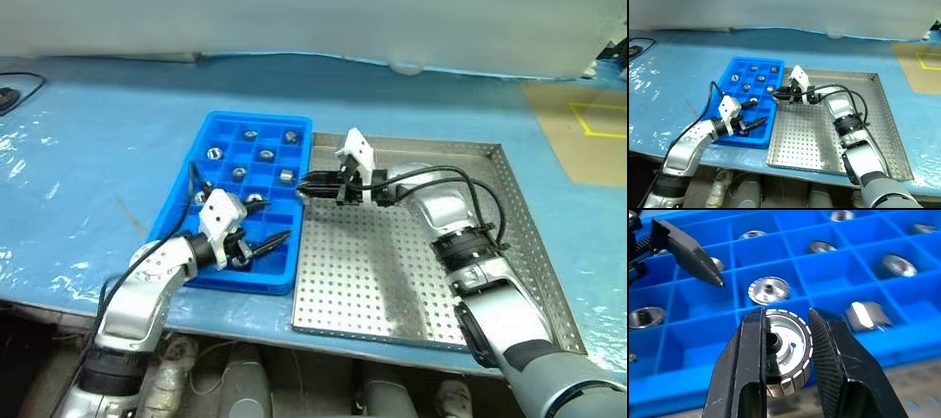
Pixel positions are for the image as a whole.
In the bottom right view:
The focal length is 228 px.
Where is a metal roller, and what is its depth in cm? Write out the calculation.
Pixel: (784, 352)
Edge pixels: (789, 311), (789, 394)
Apparent span = 394 - 311 = 83 px
True span ≈ 3.6 cm
Distance from the camera = focal length · true span / apparent span = 228 · 3.6 / 83 = 9.9 cm
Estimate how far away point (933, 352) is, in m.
0.13
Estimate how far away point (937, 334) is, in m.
0.12
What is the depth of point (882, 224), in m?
0.23
